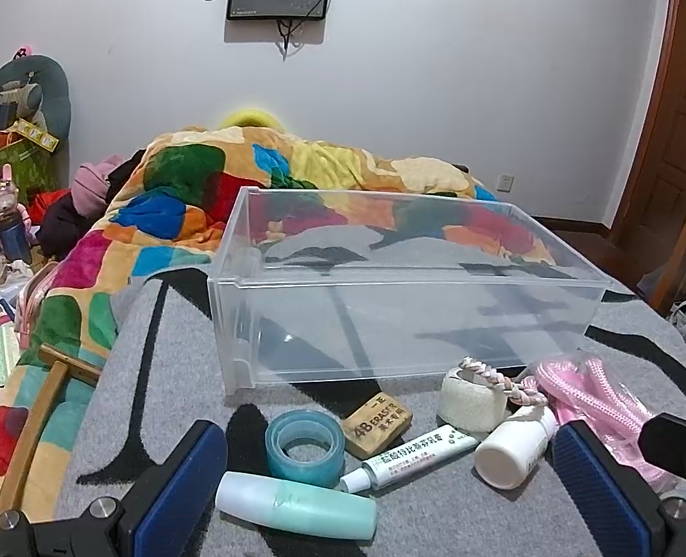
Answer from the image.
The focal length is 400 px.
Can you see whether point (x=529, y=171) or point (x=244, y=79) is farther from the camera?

Point (x=529, y=171).

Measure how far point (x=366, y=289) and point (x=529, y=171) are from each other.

About 2.12 meters.

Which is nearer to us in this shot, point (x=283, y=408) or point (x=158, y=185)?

Point (x=283, y=408).

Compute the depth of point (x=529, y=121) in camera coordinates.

About 1.79 meters.

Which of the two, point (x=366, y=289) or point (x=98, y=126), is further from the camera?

Point (x=98, y=126).

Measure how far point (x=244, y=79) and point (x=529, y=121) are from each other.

About 1.42 meters.

